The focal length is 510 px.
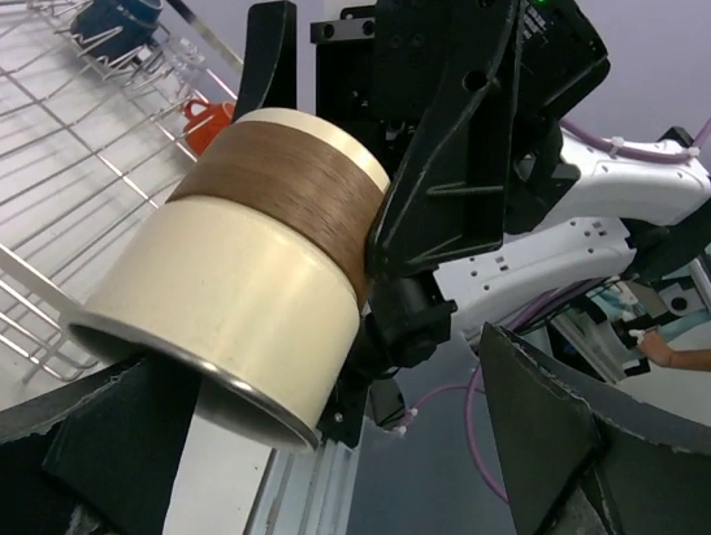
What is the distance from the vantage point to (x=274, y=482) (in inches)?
16.96

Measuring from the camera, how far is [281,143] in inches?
5.88

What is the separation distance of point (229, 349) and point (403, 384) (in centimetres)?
56.2

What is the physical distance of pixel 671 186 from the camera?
1.345 ft

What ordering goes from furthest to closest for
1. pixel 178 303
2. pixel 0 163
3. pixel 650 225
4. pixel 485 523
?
pixel 485 523 → pixel 650 225 → pixel 0 163 → pixel 178 303

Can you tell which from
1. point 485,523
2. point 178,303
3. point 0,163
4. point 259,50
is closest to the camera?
point 178,303

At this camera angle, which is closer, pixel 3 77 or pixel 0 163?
pixel 0 163

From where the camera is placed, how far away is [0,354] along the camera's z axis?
1.087 feet

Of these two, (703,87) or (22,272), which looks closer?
(22,272)

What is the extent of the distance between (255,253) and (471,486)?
0.617 metres

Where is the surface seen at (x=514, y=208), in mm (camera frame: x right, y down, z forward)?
(101, -37, 322)

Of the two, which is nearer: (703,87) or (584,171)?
(584,171)

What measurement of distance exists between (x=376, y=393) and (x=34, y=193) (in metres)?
0.396

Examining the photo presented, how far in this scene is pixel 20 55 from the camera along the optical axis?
0.491m

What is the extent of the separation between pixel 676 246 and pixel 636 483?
0.471 metres

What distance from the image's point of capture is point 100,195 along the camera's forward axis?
0.467 metres

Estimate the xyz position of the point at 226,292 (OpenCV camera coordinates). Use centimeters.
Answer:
(-3.2, 0.6, 12.6)

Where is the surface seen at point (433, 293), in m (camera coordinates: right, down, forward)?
(0.077, 0.026, 0.500)

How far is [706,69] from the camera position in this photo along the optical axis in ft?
2.096

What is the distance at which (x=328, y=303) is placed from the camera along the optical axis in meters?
0.140

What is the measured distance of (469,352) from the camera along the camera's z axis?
86.9 centimetres

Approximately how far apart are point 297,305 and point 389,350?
1.239ft

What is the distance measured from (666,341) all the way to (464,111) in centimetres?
168.0
